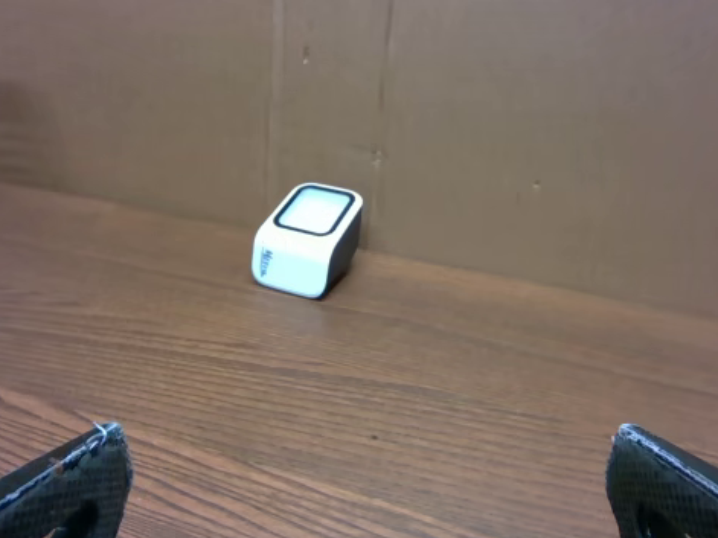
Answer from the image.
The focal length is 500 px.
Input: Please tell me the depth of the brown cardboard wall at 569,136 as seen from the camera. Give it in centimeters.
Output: I'd say 54.5 centimeters.
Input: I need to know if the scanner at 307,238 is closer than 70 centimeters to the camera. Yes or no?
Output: yes
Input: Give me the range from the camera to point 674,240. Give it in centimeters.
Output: Looks like 55.1 centimeters.
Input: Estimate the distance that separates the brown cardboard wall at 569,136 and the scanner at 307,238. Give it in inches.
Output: About 12.3 inches, straight-line.
